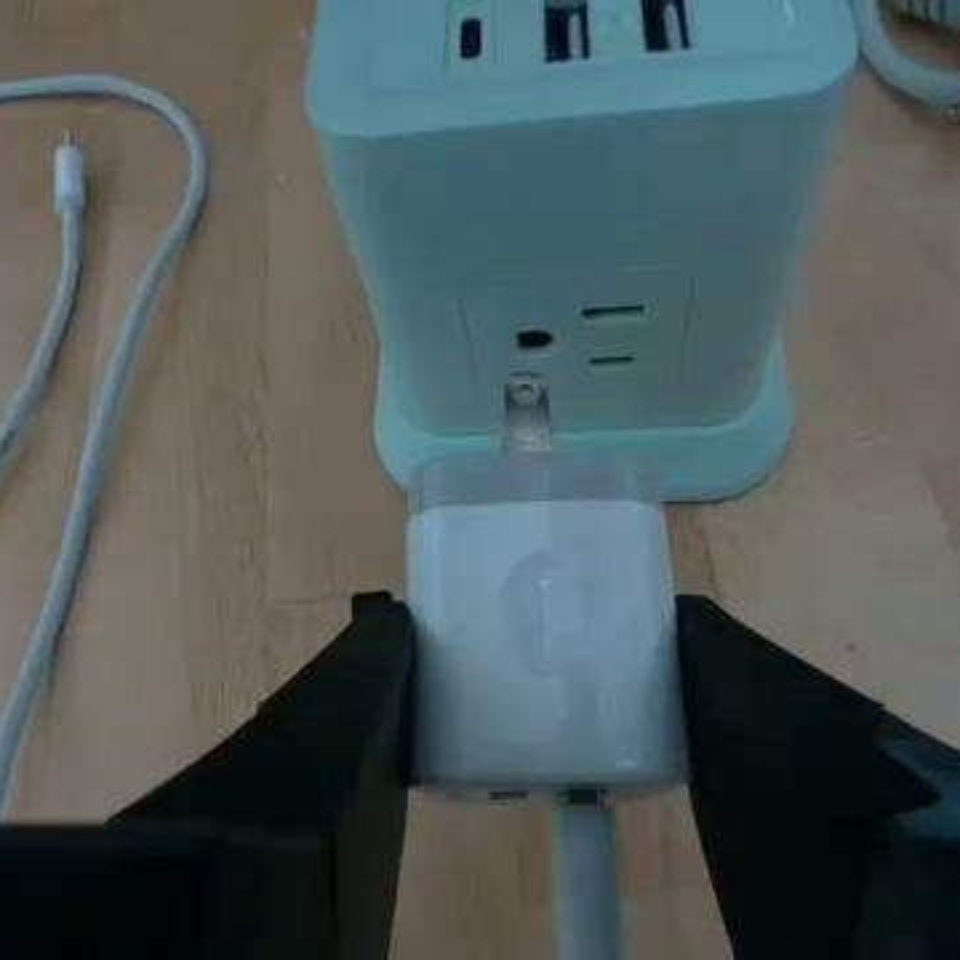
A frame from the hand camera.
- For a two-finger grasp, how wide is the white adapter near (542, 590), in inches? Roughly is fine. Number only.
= 1
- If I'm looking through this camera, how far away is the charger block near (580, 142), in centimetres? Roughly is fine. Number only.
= 10
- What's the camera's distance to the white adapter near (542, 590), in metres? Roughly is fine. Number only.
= 0.10
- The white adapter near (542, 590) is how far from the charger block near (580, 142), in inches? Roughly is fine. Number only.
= 2
